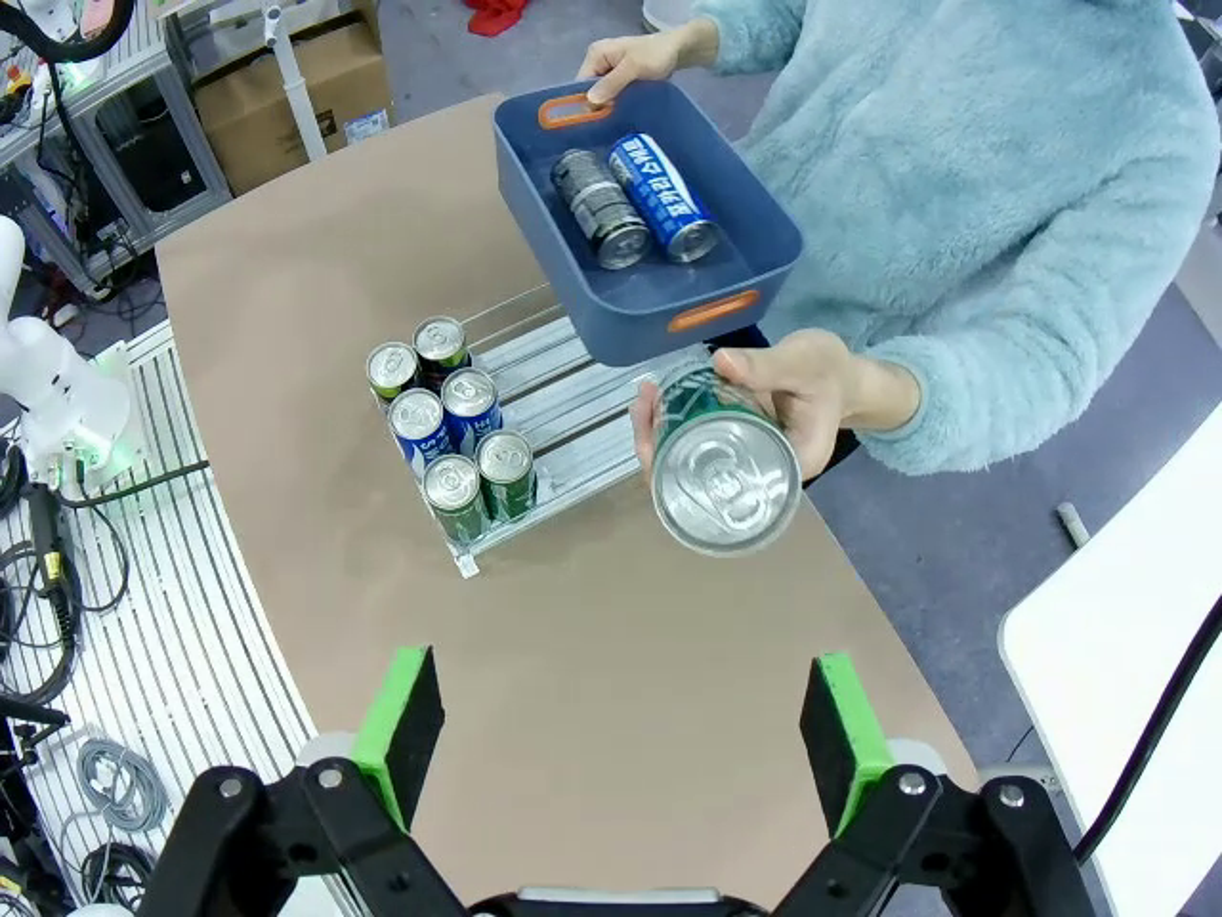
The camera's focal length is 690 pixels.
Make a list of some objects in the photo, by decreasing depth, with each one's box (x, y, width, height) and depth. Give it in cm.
cardboard box: [195, 17, 196, 178]; 159.0 cm
white can rack: [437, 287, 268, 292]; 77.9 cm
white table: [0, 321, 357, 596]; 75.8 cm
white table: [1001, 407, 221, 510]; 73.4 cm
blue soda can: [441, 369, 61, 89]; 62.5 cm
blue soda can: [388, 388, 65, 92]; 61.3 cm
blue soda can: [609, 134, 111, 130]; 56.9 cm

